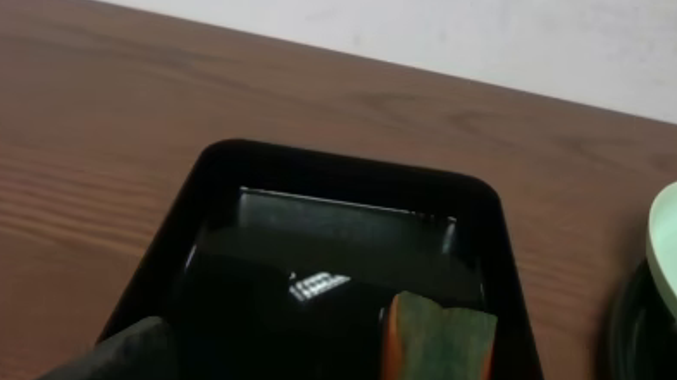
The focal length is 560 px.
Q1. What's the distance between the point at (x=273, y=191) and the point at (x=509, y=117)?
[a] 15 cm [b] 27 cm
A1. b

Q2. Tell me the distance between the camera and the point at (x=18, y=76).
[a] 120 cm [b] 47 cm [c] 75 cm [d] 191 cm
A2. b

Q3. How far does the point at (x=145, y=270) lie from the point of view of this shot?
[a] 28 cm [b] 39 cm
A3. a

Q4. Taking the point at (x=414, y=377) as the closer one, how much farther is the point at (x=217, y=222)?
[a] 11 cm [b] 17 cm [c] 7 cm
A4. a

Q5. So how far away from us is the point at (x=328, y=64) in this picture?
[a] 57 cm [b] 32 cm
A5. a

Q6. Depth estimate for the point at (x=509, y=117), please.
[a] 53 cm [b] 26 cm
A6. a

